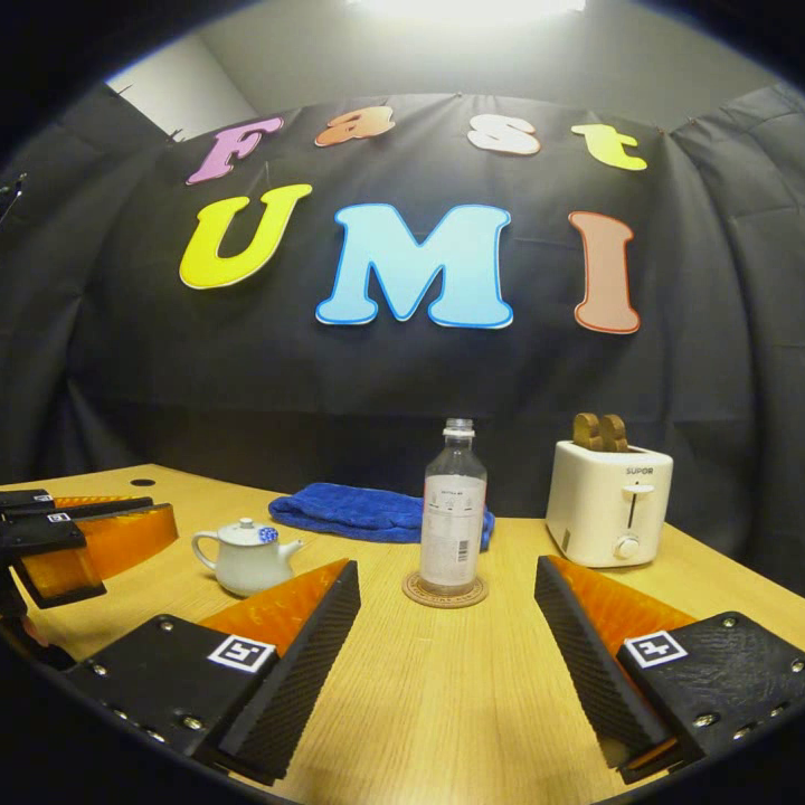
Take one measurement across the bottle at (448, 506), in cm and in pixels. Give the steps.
True span ~ 5.4 cm
Edge pixels: (423, 505), (483, 508)
Apparent span = sqrt((483 - 423)**2 + (508 - 505)**2) = 60 px
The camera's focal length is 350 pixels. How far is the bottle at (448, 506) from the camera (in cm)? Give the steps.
Depth = focal length * true span / apparent span = 350 * 5.4 / 60 = 31.5 cm
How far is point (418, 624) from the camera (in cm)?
26.1
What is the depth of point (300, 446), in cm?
60.2
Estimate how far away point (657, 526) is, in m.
0.348
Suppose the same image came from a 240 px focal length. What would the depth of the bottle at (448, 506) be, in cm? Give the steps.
Depth = focal length * true span / apparent span = 240 * 5.4 / 60 = 21.6 cm
